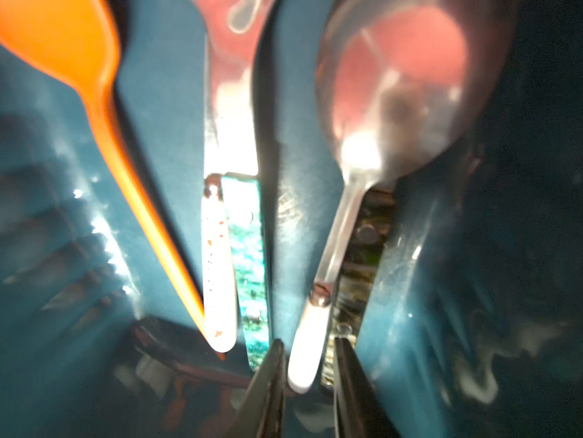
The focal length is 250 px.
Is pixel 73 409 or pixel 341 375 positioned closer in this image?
pixel 341 375

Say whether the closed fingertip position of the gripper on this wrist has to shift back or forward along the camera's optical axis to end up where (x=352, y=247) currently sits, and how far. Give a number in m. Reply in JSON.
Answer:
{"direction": "back", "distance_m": 0.023}

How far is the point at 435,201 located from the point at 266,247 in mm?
55

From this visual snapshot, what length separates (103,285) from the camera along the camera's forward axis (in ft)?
0.380

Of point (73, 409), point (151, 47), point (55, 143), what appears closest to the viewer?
point (151, 47)

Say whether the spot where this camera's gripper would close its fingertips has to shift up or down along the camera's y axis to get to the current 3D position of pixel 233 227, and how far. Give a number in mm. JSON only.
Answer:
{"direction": "up", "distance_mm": 46}

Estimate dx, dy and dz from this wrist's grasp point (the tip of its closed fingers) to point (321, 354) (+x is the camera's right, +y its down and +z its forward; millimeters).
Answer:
(6, 5, 10)

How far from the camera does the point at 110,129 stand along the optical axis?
79mm

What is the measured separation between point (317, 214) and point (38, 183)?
9.6cm

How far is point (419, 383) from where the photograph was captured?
9.5 centimetres

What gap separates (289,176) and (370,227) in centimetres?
2.9

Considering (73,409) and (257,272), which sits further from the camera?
(73,409)

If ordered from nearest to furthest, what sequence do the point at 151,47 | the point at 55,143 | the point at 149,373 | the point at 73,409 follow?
1. the point at 151,47
2. the point at 55,143
3. the point at 73,409
4. the point at 149,373

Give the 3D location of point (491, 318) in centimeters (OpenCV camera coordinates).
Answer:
(5.4, 2.5, 6.3)

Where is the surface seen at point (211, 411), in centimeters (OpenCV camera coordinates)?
(-4.2, 9.5, 13.5)

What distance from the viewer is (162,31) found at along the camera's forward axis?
6.7 cm

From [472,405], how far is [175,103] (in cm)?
12.1

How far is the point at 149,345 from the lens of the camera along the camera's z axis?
0.460ft

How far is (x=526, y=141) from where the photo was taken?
0.170ft

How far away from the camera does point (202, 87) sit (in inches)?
2.82

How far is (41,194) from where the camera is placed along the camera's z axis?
0.091 metres

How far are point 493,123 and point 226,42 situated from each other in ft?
0.220

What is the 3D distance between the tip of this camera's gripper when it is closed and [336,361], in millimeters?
14

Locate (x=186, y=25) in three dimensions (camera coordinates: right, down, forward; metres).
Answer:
(-0.027, -0.047, 0.065)

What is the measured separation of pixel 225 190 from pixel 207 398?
121 millimetres

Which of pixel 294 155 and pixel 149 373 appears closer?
pixel 294 155

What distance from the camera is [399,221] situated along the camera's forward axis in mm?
76
